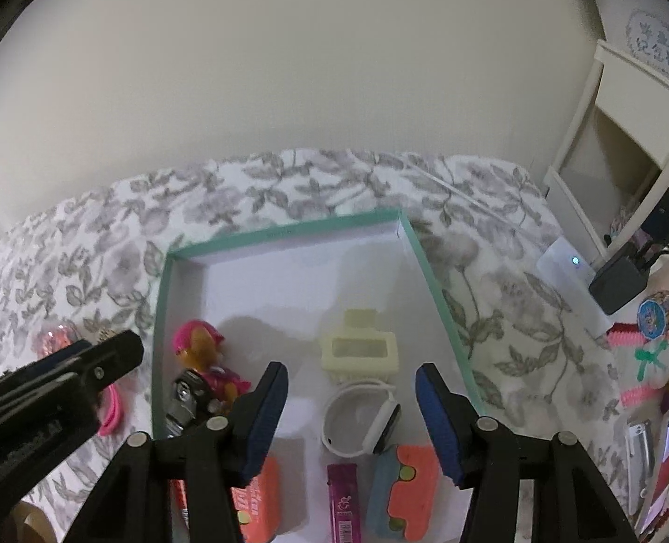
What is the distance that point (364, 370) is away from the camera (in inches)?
6.91

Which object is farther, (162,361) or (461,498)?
(162,361)

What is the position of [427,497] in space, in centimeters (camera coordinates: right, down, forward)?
(5.7, 14.1, 13.2)

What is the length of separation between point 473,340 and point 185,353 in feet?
0.743

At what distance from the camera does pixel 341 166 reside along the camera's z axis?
0.353 m

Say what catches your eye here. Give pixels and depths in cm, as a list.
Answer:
- car (187, 403): 14.6 cm
- white watch (360, 424): 18.1 cm
- purple lighter (344, 510): 13.6 cm
- cream clip (360, 352): 18.6 cm

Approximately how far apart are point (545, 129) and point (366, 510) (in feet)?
1.807

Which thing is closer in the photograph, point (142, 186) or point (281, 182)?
point (281, 182)

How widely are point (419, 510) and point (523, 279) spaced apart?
0.237 metres

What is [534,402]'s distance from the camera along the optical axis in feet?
0.590

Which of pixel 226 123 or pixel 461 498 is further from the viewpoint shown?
pixel 226 123

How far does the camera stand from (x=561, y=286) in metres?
0.236

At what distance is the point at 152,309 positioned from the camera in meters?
0.242

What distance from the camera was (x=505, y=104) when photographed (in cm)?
32.2

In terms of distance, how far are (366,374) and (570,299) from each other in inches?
9.36

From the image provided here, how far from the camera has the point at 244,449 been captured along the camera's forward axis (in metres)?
0.064

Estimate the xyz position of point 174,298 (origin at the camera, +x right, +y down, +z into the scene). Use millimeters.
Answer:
(-148, 23, 235)

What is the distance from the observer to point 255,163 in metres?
0.365
